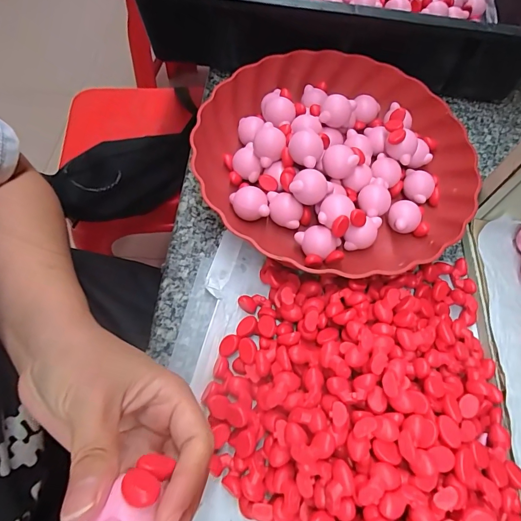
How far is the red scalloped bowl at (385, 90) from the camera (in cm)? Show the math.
Edge pixels: (190, 170), (479, 170)
True span ≈ 26.4 cm
Apparent span = 479 - 190 = 289 px
Focal length ≈ 370 px
Depth = focal length × true span / apparent span = 370 × 26.4 / 289 = 33.8 cm
